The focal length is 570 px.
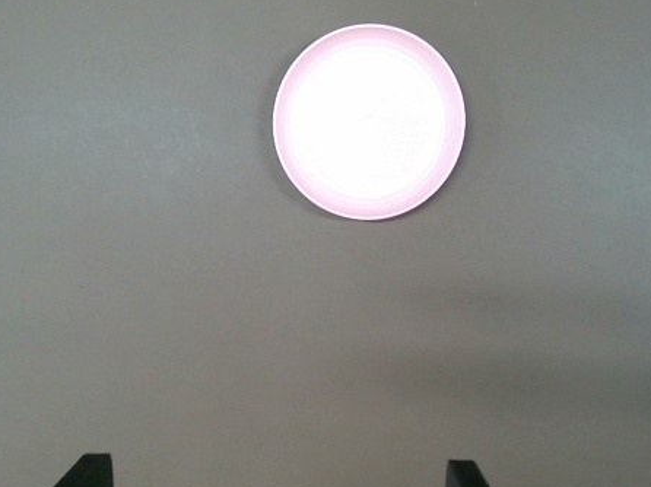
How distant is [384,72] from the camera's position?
1.994 feet

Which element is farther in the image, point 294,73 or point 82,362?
point 82,362

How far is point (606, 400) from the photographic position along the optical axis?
632 millimetres

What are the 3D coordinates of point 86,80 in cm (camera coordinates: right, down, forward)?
(-26.2, -17.8, 62.4)

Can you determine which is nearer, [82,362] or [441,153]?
[441,153]

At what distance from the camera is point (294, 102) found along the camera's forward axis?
60.9 centimetres

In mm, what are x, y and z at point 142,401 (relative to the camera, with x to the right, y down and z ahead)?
(-214, 185, 645)

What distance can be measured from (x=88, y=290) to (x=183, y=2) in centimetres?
33.5

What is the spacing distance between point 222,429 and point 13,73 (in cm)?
46.2

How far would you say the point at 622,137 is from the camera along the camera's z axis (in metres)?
0.615

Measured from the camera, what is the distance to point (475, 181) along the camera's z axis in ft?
2.036

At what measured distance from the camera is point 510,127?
61.7 cm

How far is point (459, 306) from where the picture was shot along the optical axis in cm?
63.0

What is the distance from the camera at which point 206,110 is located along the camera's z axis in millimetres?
624

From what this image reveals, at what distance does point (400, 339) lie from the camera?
0.633 meters

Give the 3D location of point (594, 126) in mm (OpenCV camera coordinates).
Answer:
(287, -125, 615)

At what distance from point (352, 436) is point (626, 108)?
46.8cm

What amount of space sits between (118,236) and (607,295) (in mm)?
549

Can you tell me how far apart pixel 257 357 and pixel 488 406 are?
0.880 ft

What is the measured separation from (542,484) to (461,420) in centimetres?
12.2
